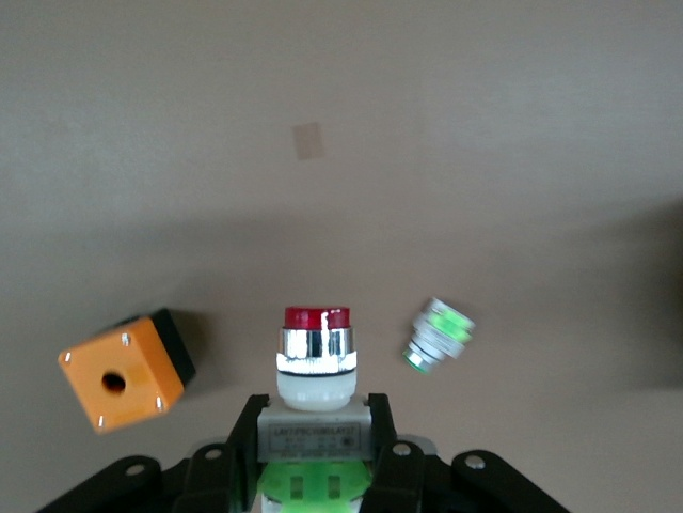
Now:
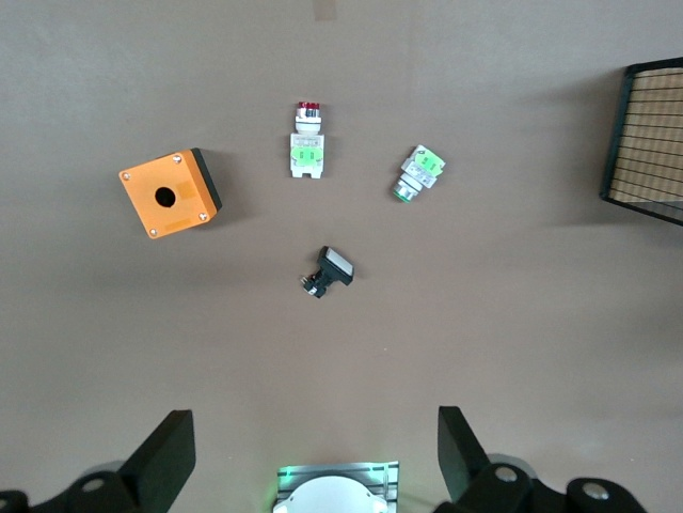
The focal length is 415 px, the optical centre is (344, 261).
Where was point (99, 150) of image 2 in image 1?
[52, 313]
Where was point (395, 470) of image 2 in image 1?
out of view
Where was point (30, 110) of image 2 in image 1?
out of view
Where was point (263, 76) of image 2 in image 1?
[239, 224]
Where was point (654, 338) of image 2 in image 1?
out of view
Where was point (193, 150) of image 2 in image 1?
[157, 315]
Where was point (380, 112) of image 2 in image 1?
[385, 259]
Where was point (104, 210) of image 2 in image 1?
[57, 379]
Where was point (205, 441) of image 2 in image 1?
out of view
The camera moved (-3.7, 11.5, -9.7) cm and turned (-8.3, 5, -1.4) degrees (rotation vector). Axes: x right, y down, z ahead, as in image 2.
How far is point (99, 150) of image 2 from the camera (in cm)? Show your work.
Match in image 1: (52, 313)
Lens distortion: small
With the camera's turn undone = (52, 313) rotated by (8.3, -5, 1.4) degrees = (-4, 246)
Disparity in x = -4 − 99 = -103 px
Pixels from centre = -4 − 344 = -348 px
Depth = (focal length × move right − pixels from centre × move ahead) / disparity = (415 × (-3.7) − (-348) × (-9.7)) / (-103) = (-1535.5 − 3375.6) / (-103) = -4911.1 / (-103) = 47.7 cm
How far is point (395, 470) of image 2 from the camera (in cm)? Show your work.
Match in image 1: out of view, so can't triangulate
Depth ≈ 67.5 cm
